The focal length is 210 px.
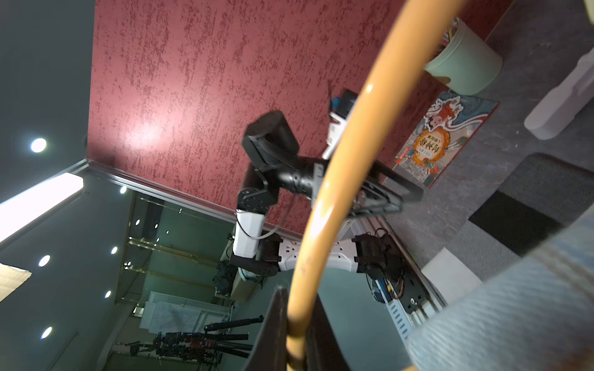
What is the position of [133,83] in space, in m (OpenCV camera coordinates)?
(-0.459, -0.264, 0.595)

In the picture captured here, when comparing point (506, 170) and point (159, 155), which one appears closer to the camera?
point (506, 170)

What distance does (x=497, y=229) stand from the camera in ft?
1.295

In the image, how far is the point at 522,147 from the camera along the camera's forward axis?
1.339 feet

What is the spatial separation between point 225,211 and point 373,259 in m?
0.548

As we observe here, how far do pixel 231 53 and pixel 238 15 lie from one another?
0.285ft

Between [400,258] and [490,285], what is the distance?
539 millimetres

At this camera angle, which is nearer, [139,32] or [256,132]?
[256,132]

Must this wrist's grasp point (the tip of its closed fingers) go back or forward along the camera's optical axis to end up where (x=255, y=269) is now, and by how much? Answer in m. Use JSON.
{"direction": "forward", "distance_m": 0.396}

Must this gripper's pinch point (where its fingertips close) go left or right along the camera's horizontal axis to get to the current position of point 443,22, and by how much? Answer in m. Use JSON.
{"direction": "right", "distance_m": 0.029}

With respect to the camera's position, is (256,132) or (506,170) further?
(506,170)

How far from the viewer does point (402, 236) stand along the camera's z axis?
592mm

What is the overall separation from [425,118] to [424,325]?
0.691 meters

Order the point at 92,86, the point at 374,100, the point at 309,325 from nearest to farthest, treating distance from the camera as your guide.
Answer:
the point at 374,100
the point at 309,325
the point at 92,86

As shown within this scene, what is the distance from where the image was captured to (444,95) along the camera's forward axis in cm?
61.2

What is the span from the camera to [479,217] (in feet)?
1.403

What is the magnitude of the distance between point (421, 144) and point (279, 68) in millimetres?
478

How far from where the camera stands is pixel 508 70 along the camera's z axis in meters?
0.482

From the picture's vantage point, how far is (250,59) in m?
0.592

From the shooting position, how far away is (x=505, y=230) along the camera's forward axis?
15.07 inches

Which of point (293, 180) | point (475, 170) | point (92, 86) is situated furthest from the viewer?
point (92, 86)

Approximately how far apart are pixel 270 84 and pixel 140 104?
15.49 inches

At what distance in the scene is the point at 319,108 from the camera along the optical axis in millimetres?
668

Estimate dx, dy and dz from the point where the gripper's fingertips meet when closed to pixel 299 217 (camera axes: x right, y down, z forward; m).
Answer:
(0.026, 0.087, 0.771)

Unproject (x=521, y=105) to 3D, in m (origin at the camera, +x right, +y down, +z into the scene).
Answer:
(0.478, -0.148, 0.434)

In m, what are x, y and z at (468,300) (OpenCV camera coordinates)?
(0.076, 0.048, 0.090)

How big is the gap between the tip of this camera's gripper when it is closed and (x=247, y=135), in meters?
0.236
